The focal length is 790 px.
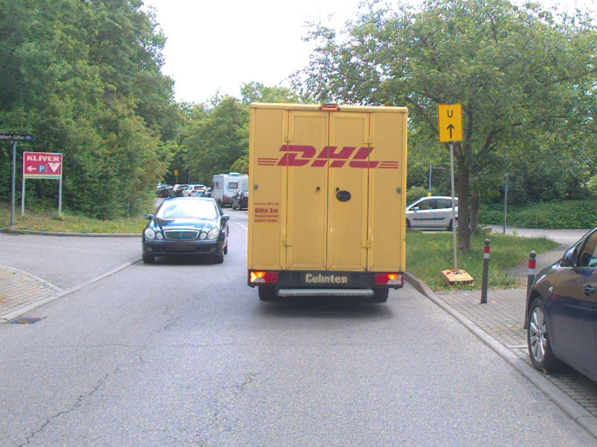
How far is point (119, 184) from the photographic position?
1174 inches

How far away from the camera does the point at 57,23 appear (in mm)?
29209

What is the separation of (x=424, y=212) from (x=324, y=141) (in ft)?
84.5

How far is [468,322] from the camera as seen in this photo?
9.55 metres

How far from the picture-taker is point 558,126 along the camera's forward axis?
19.1 metres

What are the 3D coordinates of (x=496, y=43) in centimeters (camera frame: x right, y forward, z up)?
(451, 1756, 392)

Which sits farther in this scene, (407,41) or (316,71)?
(316,71)

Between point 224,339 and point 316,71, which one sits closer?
point 224,339

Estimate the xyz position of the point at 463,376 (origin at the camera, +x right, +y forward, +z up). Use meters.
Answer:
(1.43, 6.77, -1.27)

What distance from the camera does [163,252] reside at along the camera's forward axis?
1781 cm

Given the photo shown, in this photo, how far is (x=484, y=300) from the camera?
11215 millimetres

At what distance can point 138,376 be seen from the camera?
6.85m

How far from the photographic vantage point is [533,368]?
6.92 meters

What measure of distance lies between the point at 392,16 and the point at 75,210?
16258mm

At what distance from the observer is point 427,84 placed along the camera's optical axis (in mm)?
15644

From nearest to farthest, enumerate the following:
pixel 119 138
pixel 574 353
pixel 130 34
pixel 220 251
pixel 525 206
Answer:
pixel 574 353 < pixel 220 251 < pixel 119 138 < pixel 130 34 < pixel 525 206

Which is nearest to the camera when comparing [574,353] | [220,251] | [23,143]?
[574,353]

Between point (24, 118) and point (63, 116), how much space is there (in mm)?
1276

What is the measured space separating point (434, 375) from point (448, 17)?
11395 millimetres

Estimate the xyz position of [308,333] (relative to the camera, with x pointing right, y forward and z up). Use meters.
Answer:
(0.11, 8.82, -1.17)

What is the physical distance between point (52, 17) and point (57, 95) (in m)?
5.84

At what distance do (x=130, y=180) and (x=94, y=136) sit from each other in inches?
128

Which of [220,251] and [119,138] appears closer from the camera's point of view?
[220,251]
